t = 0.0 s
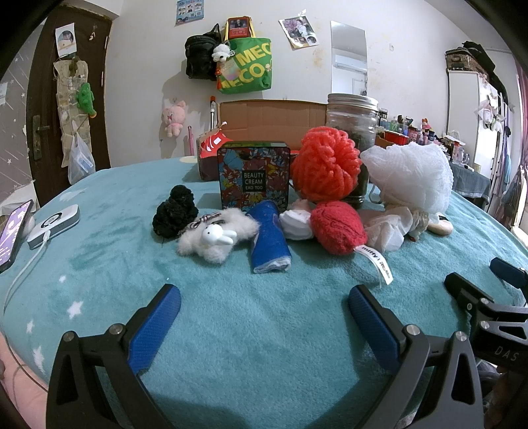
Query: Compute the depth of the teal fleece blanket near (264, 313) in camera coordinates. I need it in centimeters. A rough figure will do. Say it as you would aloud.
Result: Ten centimetres
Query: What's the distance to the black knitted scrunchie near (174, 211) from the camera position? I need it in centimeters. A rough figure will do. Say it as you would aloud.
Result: Fifteen centimetres
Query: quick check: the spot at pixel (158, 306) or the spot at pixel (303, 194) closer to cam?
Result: The spot at pixel (158, 306)
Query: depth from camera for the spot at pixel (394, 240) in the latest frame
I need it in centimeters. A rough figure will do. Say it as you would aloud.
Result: Thirteen centimetres
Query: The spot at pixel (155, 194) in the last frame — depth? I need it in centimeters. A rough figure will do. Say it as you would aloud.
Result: Twenty-five centimetres
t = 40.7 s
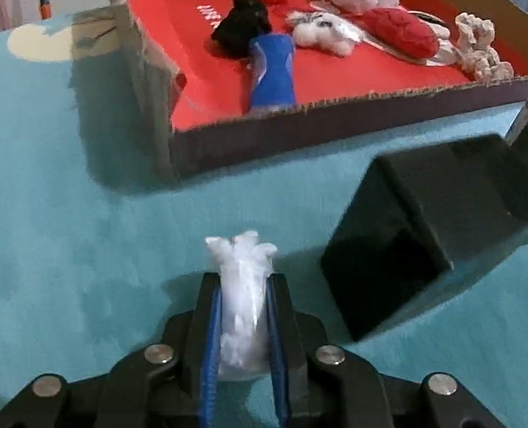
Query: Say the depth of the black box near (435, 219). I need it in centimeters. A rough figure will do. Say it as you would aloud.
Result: Nine centimetres
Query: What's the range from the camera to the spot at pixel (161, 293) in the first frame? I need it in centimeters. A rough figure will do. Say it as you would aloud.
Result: Nine centimetres
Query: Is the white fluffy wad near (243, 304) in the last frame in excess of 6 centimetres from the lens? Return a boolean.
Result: True
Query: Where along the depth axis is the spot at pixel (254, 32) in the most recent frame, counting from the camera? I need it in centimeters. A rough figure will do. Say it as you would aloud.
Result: Twenty-two centimetres
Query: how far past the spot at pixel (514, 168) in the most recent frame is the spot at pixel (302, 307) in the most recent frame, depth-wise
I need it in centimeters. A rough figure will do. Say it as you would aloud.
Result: Three centimetres
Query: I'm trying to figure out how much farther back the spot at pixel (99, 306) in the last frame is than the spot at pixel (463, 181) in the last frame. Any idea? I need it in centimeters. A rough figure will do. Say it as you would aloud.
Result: Three centimetres
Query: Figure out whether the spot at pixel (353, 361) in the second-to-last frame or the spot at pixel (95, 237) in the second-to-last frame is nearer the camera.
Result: The spot at pixel (353, 361) in the second-to-last frame
